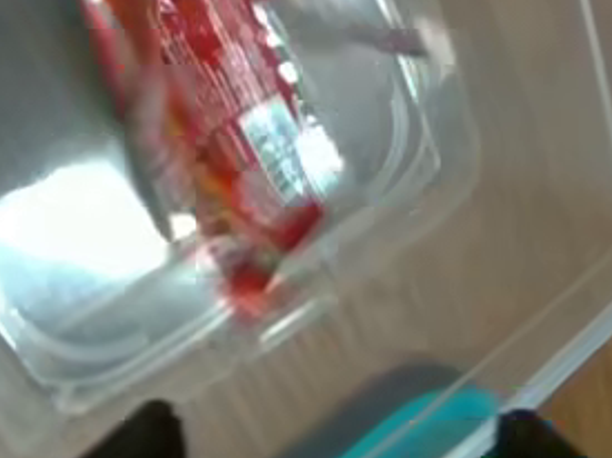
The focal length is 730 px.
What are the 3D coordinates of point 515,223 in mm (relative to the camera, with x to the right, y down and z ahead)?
(90, -3, 308)

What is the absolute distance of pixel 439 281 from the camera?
0.984 ft

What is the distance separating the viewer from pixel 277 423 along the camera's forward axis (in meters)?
0.281

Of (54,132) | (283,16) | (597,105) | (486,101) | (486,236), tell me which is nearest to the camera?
(597,105)

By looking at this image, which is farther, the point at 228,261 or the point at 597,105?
the point at 228,261

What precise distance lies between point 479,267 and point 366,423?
8.0 cm

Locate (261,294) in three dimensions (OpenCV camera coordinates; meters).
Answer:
(-0.015, 0.023, 0.259)

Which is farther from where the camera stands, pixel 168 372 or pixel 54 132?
pixel 168 372

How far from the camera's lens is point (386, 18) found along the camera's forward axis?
0.253 meters

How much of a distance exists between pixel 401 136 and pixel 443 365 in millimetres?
105

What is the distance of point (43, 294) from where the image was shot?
0.227m

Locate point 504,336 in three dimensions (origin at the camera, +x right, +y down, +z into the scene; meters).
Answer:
(0.088, 0.048, 0.322)

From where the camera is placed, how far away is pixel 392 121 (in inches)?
10.52

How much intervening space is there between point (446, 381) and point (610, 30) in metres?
0.177

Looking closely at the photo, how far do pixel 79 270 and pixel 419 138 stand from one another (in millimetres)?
130

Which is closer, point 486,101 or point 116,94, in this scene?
point 116,94

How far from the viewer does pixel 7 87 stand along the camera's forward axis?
0.207m

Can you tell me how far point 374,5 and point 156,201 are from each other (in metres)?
0.102

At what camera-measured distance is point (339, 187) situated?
26.5cm

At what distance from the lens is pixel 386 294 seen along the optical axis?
289 millimetres

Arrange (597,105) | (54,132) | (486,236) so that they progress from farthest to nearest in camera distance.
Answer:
(486,236) > (54,132) > (597,105)

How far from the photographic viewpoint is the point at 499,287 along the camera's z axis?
0.317m

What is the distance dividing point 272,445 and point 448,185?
0.121 metres
